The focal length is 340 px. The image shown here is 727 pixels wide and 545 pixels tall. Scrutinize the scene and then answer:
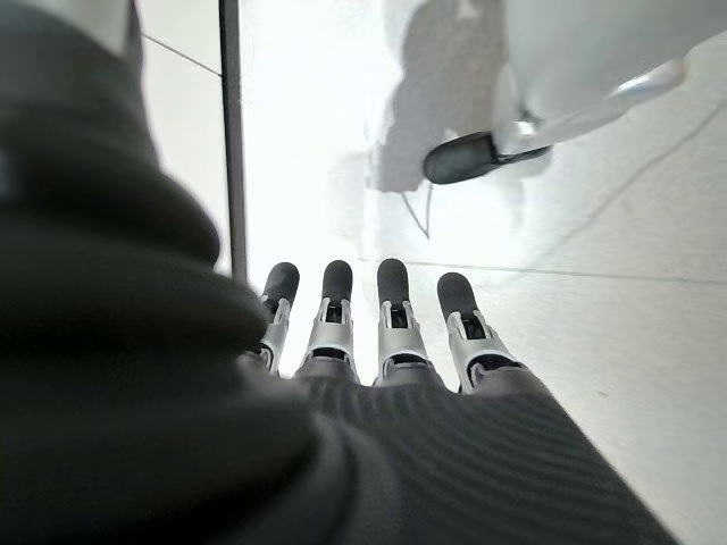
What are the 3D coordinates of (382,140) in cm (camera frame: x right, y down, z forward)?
(7.5, -21.1, 52.8)

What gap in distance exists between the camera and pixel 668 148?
440 mm

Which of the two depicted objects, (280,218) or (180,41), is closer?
(180,41)

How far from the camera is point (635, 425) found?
0.522 m

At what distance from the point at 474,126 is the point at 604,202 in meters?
0.212

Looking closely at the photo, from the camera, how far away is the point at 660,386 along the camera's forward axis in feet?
1.647

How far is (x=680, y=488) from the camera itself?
51.6cm

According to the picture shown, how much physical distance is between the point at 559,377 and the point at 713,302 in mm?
228

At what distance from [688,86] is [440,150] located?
0.319 m

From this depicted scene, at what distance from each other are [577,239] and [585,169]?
97 millimetres

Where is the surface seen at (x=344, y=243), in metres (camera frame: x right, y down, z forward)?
(0.018, -0.055, 0.582)

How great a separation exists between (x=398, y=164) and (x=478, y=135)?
120mm

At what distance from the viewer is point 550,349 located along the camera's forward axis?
0.538m

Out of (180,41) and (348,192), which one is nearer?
(180,41)

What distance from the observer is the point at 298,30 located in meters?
0.521

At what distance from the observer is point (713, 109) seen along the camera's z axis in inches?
16.35

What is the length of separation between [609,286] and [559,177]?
177 millimetres

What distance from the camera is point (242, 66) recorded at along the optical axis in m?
0.551

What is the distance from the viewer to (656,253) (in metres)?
0.469

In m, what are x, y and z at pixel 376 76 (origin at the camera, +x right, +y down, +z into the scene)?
(0.064, -0.300, 0.509)
